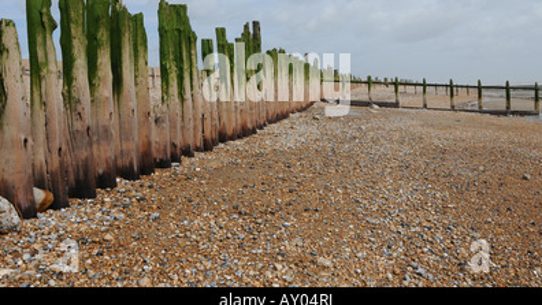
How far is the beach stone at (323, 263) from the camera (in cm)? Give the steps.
Opposite edges: (316, 261), (333, 264)
Physical span ≈ 17.9 cm
Span in pixels = √((333 − 316)² + (264 − 261)²) = 17 px
Focal length ≈ 380 px
Distance from the camera = focal length × physical span / span in pixels = 380 × 17.9 / 17 = 400.1 cm
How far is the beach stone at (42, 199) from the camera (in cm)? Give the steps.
Opposite edges: (39, 188), (39, 212)
Physical span ≈ 27.1 cm
Span in pixels = 212 − 188 = 24 px
Distance from the camera = focal length × physical span / span in pixels = 380 × 27.1 / 24 = 429.1 cm
